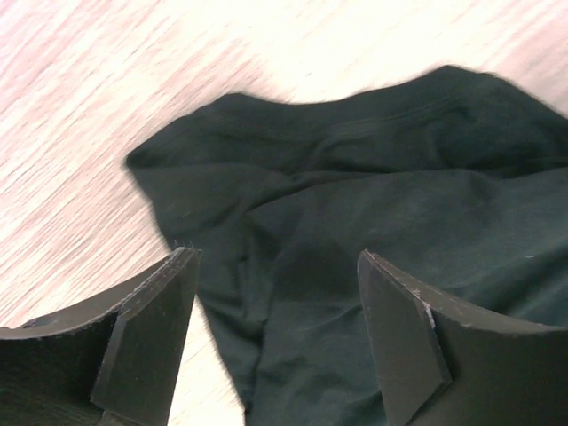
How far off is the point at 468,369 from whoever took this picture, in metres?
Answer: 0.064 metres
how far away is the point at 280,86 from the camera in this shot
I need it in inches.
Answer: 9.2 inches
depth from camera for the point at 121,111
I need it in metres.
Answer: 0.234 metres
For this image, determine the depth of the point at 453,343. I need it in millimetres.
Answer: 69 millimetres
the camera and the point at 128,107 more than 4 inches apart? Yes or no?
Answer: Yes
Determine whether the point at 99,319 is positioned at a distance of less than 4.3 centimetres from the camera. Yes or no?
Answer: No
